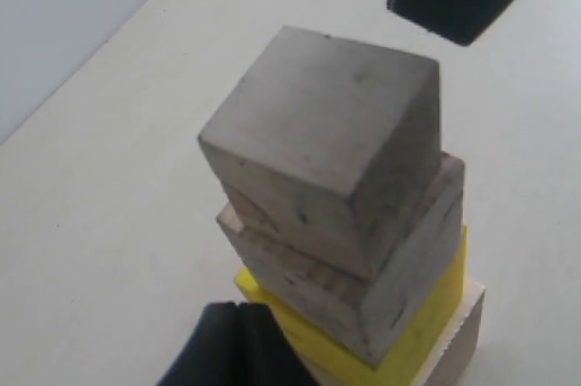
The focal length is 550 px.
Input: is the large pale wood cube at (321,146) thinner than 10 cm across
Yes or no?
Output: Yes
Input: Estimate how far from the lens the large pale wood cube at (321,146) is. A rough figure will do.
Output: Looks like 11 cm.
